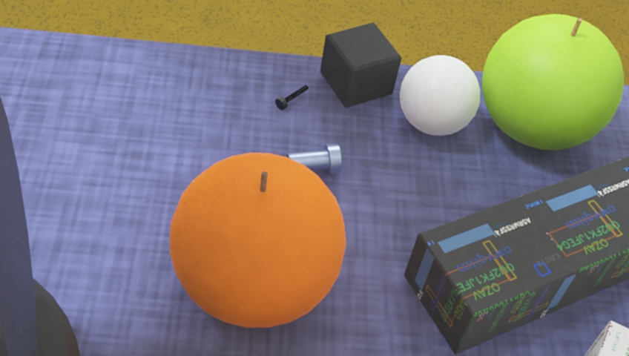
Prompt: nearer the camera? the bolt at [284, 101] or the spot at pixel [8, 198]
Format: JSON
Response: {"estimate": "spot at pixel [8, 198]"}

Prompt: Taking depth into account, what's the distance between the spot at pixel [165, 270] and the bolt at [284, 101]? Report lengths in cm. Format: JSON
Response: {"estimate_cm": 12.0}

Prompt: Checking: how far is the block at [360, 64] from my camera right now? Report lengths in cm. Format: JSON
Response: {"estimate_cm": 45.1}

Prompt: Which of the ball at [440, 95] and the spot at pixel [249, 317] is the camera farther from? Format: JSON
Response: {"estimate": "ball at [440, 95]"}

Prompt: Would you say the spot at pixel [518, 283] is behind the spot at pixel [551, 173], depth-wise, from the camera's view? Format: JSON
Response: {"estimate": false}

